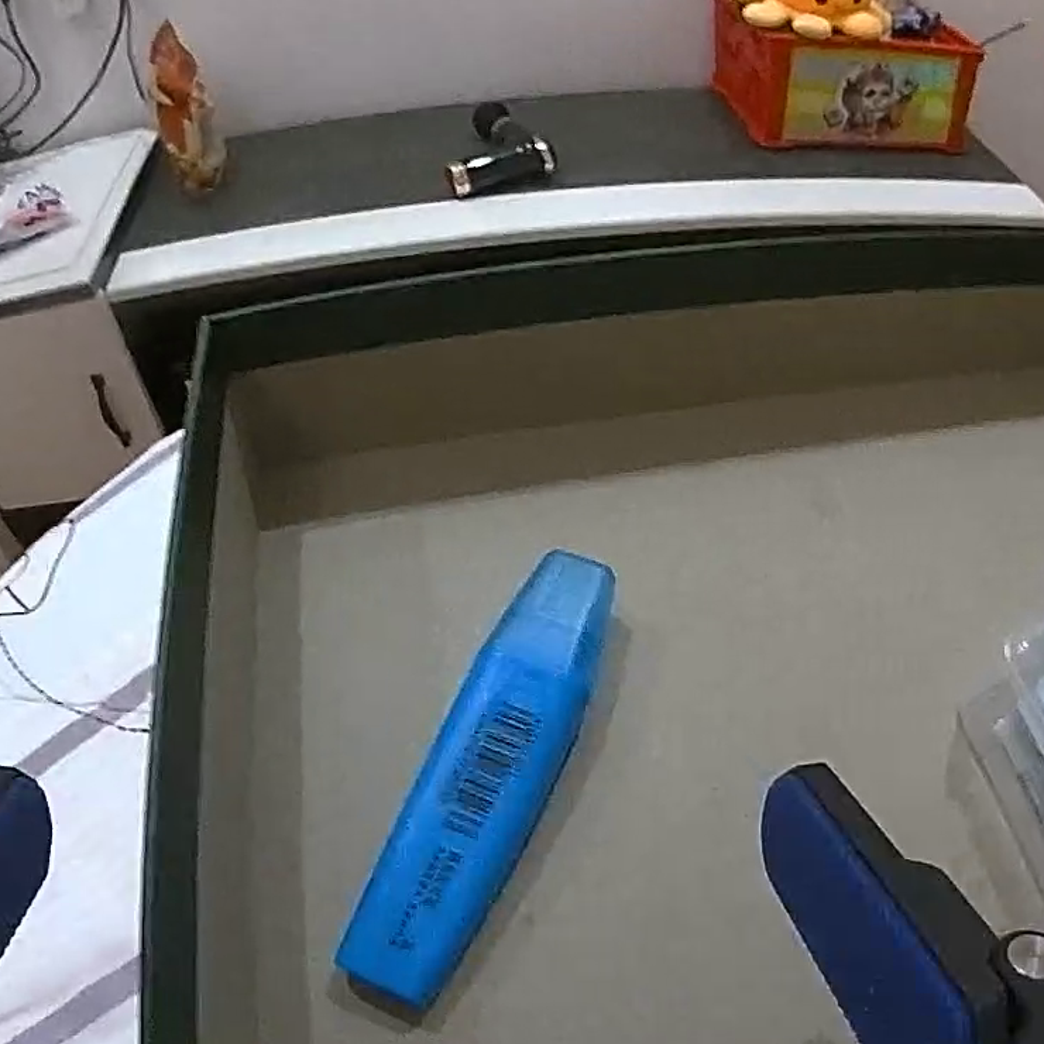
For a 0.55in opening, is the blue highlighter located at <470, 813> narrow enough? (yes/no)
No.
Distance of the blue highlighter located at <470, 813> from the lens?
About 16.4cm.
